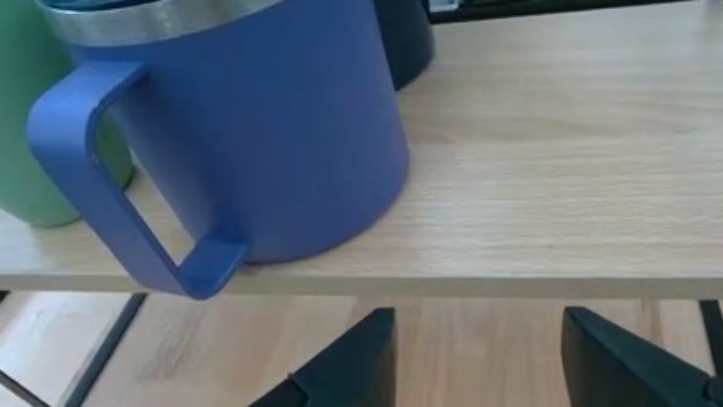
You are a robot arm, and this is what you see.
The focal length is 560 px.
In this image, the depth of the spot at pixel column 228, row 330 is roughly 39.3 centimeters.
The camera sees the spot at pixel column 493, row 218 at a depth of 20.5 centimeters.
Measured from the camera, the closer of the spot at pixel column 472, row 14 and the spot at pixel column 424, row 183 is the spot at pixel column 424, row 183.
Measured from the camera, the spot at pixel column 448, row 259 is 19.6 centimeters away.
